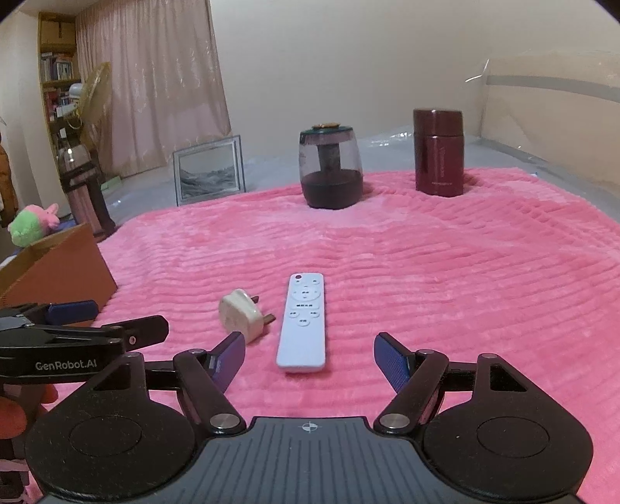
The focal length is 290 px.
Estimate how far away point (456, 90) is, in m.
1.056
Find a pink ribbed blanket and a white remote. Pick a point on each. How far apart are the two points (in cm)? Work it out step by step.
Pink ribbed blanket: at (511, 268), depth: about 30.4 cm
White remote: at (302, 336), depth: about 25.1 cm
Gap across the image: about 26.9 cm
Depth gap = 30.4 - 25.1 = 5.3 cm
Straight-line distance = sqrt(gap across the image^2 + depth gap^2) = sqrt(26.9^2 + 5.3^2) = 27.4 cm
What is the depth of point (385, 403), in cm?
20.0
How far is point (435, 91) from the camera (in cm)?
107.2
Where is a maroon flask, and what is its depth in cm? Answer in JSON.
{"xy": [438, 130], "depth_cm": 49.1}
